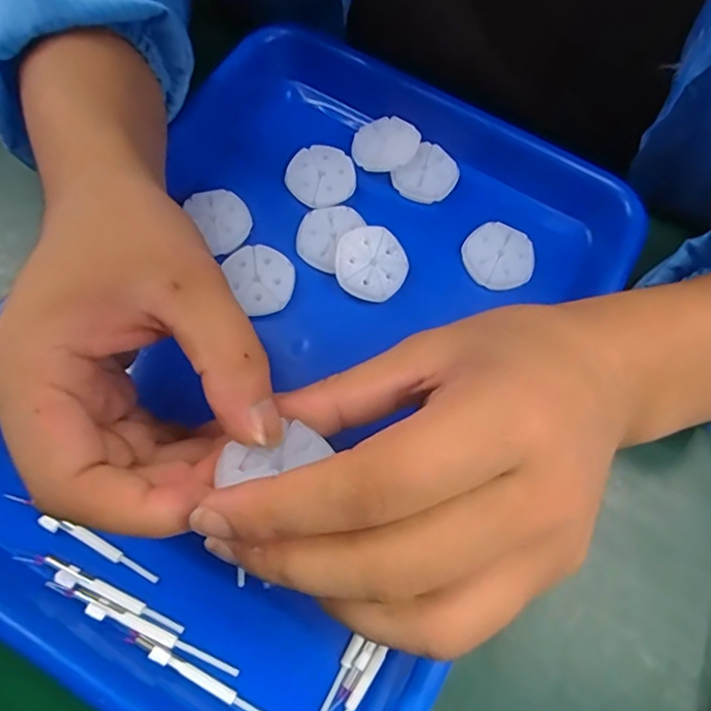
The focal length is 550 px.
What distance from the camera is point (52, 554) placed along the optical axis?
0.786 feet

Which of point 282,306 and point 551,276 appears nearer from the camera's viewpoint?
point 282,306

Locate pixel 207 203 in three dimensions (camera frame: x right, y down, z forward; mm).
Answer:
(-80, -83, 301)

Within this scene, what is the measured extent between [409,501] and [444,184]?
220 millimetres

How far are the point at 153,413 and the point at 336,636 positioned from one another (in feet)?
0.402

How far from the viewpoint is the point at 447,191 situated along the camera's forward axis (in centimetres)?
31.2

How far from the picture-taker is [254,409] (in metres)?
0.171

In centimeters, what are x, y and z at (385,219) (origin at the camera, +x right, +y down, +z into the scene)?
(1.7, -7.7, 31.3)

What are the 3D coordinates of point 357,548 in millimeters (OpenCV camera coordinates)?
(0, 51, 145)

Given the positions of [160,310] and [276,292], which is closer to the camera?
[160,310]

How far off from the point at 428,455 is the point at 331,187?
8.10 inches

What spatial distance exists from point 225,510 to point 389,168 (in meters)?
0.224

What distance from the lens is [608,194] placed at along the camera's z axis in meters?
0.297

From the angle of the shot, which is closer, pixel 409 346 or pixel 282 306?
pixel 409 346

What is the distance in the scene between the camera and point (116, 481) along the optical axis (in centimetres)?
16.1

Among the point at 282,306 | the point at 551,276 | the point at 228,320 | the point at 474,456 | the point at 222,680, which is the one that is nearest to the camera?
the point at 474,456

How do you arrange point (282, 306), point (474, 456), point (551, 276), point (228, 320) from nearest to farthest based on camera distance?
point (474, 456) < point (228, 320) < point (282, 306) < point (551, 276)

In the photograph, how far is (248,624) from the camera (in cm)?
23.6

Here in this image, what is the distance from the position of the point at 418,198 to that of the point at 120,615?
0.824 ft

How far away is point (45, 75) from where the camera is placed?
23.1cm

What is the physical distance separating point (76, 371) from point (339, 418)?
83 mm

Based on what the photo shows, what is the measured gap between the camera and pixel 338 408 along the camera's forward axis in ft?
0.614

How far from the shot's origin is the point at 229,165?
1.023 feet
